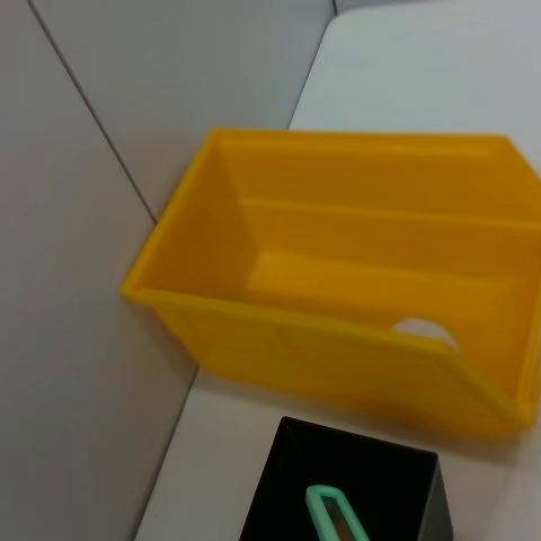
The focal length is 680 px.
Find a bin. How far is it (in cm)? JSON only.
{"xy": [290, 256], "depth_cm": 52.4}
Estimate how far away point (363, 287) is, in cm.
48.8
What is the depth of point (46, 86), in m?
0.331
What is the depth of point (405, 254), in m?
0.467
